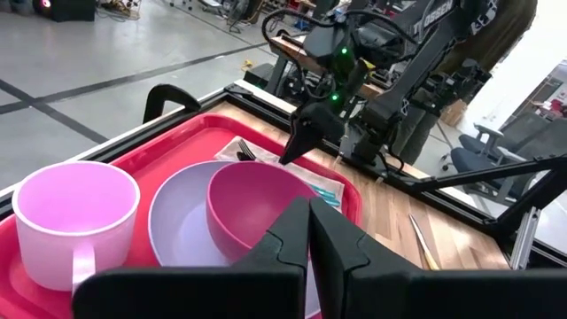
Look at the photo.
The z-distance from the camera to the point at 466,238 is 62 centimeters.
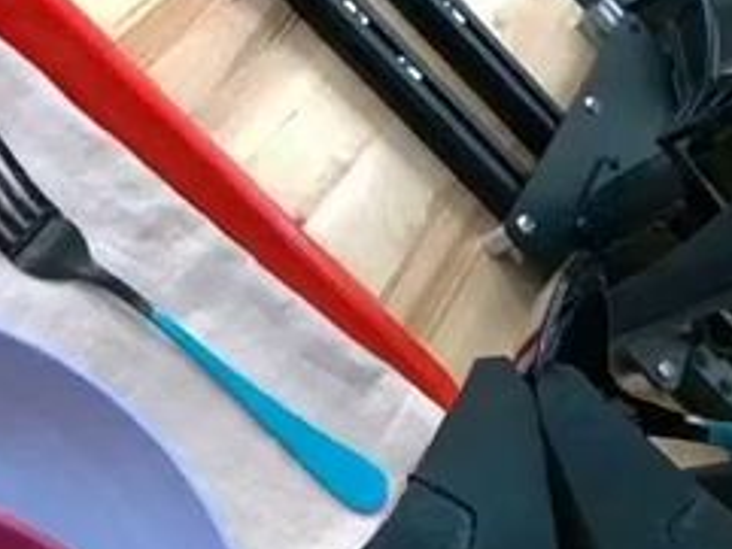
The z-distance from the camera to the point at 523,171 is 49 centimeters.
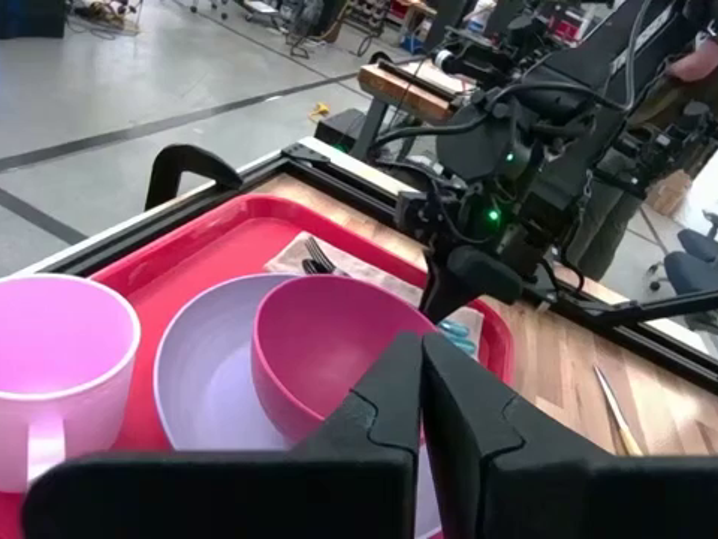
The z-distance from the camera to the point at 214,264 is 48 centimeters.
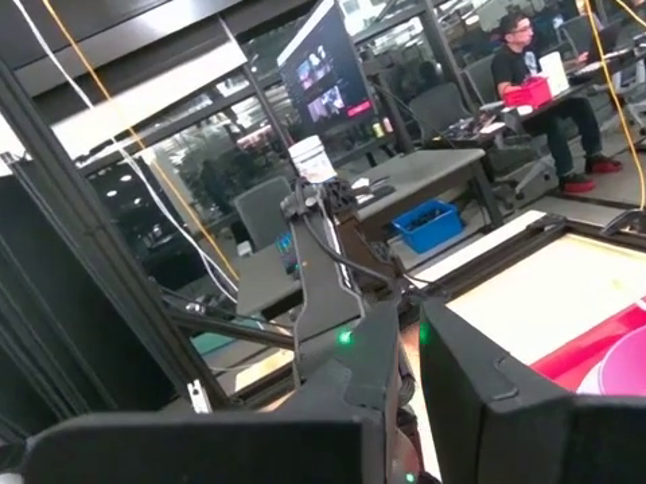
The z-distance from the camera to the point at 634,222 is 72 centimeters.
